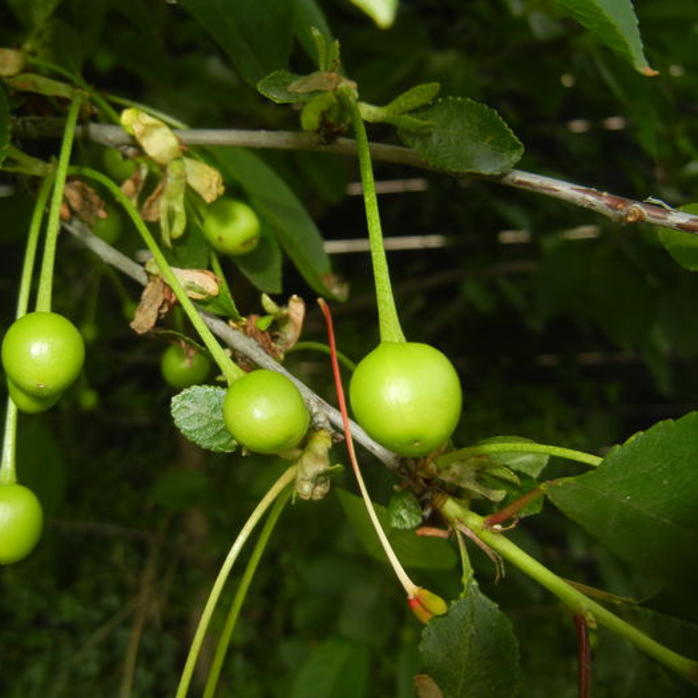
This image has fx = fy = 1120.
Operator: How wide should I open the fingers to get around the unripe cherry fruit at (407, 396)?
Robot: ~12 mm
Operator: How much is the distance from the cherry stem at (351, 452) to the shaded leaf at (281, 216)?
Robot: ~54 mm
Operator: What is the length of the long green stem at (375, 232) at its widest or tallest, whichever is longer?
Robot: ~27 mm
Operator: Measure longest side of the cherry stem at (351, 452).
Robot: ~34 mm
